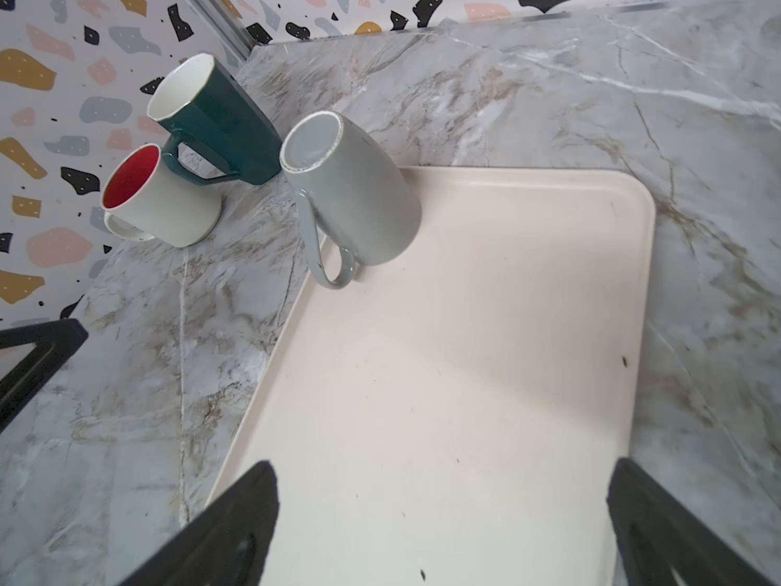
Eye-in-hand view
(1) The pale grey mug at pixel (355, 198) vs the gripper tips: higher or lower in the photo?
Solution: The pale grey mug at pixel (355, 198) is higher in the photo.
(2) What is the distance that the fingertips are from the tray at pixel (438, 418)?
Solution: 151 mm from the fingertips.
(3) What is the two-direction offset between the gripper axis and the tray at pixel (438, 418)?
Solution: The in-plane displacement from the gripper axis to the tray at pixel (438, 418) amounts to 5 mm left and 100 mm down.
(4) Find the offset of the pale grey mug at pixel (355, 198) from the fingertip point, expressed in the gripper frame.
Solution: Looks like 65 mm left, 23 mm up and 185 mm forward.
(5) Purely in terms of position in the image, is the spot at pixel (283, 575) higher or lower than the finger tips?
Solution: In the image, the spot at pixel (283, 575) appears lower than the finger tips.
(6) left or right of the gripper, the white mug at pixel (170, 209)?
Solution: Left, judging by the image.
